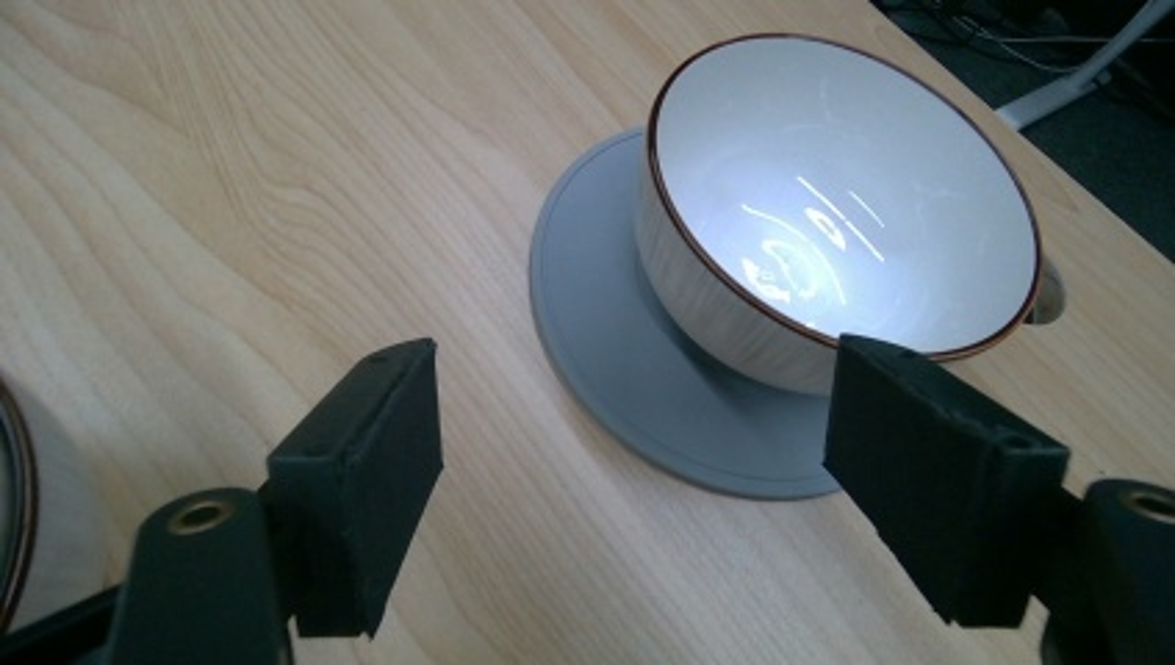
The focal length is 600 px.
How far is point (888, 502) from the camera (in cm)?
8.4
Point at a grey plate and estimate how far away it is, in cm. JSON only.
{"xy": [727, 430], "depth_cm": 19.8}
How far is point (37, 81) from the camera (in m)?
0.212
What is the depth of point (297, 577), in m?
0.067
